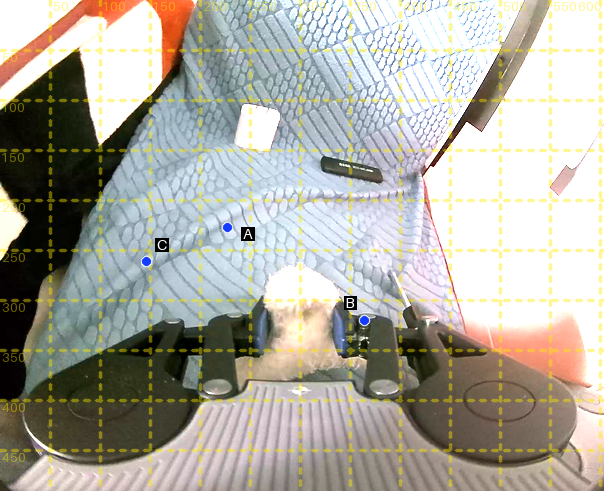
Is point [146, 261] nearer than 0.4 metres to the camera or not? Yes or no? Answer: yes
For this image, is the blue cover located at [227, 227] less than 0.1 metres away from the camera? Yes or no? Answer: no
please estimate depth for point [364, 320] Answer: 0.10 metres
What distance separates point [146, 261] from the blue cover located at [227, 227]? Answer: 0.07 metres
